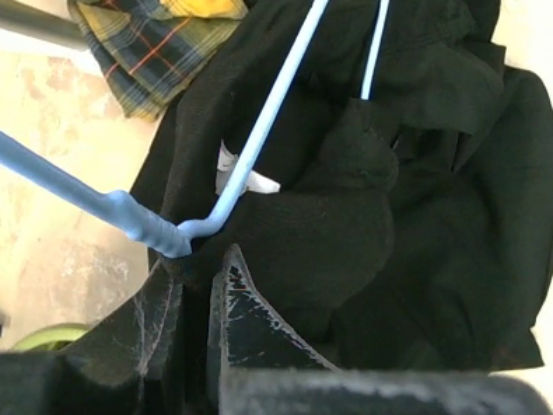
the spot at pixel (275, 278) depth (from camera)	17.5 cm
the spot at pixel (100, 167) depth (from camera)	52.6 cm
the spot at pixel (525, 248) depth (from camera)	42.1 cm
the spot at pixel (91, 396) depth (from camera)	4.2 cm
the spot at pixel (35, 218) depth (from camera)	54.5 cm
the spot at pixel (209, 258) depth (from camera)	12.8 cm
